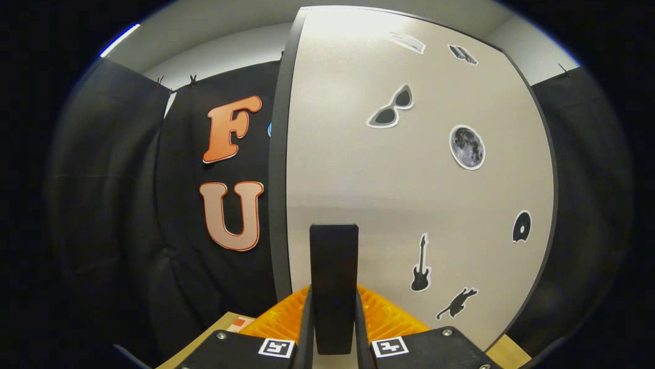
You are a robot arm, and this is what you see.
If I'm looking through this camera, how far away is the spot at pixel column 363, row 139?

Approx. 6.0in.

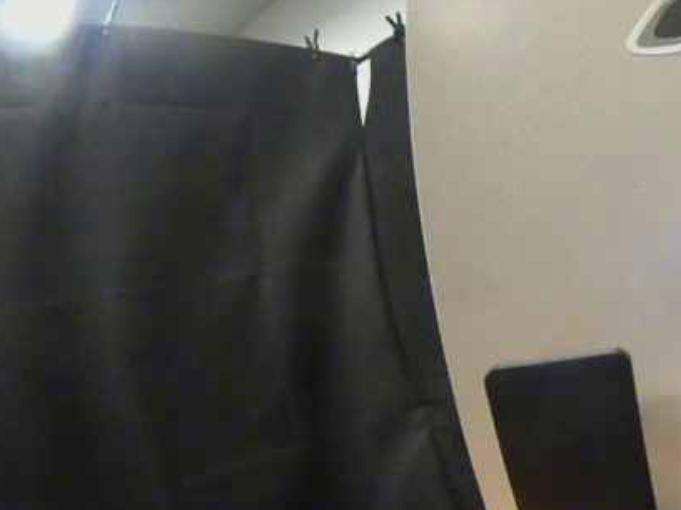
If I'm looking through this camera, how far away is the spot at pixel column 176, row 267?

Approx. 37.3in.

